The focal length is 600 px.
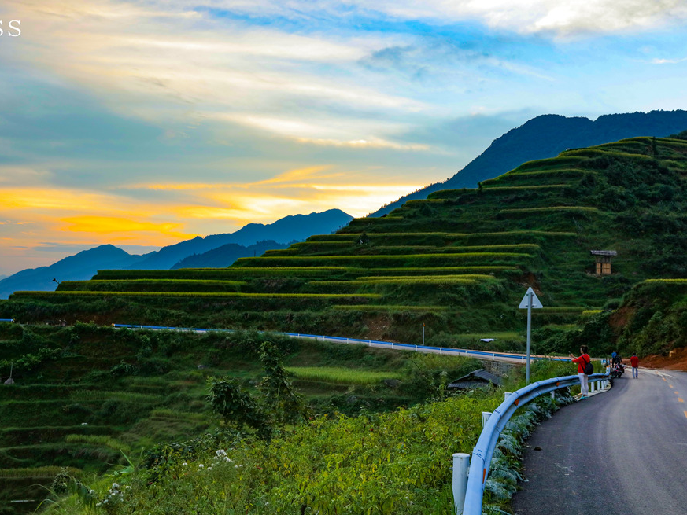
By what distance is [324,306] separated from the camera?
6091 cm

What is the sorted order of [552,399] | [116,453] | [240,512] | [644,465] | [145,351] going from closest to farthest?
[240,512] → [644,465] → [552,399] → [116,453] → [145,351]

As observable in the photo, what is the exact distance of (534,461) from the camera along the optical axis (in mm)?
9993

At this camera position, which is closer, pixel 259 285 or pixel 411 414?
pixel 411 414

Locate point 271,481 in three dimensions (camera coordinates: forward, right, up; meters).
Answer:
(9.30, -1.13, -3.50)

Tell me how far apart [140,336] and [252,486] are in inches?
1847

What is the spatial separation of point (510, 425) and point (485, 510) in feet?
18.1

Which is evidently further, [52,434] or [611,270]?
[611,270]

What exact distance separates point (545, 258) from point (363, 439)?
69.0 m

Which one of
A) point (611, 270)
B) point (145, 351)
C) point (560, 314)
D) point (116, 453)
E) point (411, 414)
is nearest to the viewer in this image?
point (411, 414)

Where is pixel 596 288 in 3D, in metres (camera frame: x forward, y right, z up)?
(71.36, 29.92, -3.73)

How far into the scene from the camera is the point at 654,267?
254 feet

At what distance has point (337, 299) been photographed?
201 feet

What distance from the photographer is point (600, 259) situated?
76290mm

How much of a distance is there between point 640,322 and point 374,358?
79.7ft

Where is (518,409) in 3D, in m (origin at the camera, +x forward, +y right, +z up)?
(14.10, 4.11, -3.56)

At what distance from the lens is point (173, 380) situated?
155 feet

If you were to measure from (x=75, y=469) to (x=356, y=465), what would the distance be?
28.7m

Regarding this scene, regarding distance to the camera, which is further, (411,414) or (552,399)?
(552,399)

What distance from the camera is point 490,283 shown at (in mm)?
61311

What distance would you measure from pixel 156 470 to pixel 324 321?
46.2 m

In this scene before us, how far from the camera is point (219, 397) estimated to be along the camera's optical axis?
18419 millimetres

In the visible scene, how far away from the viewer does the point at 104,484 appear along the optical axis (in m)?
11.6
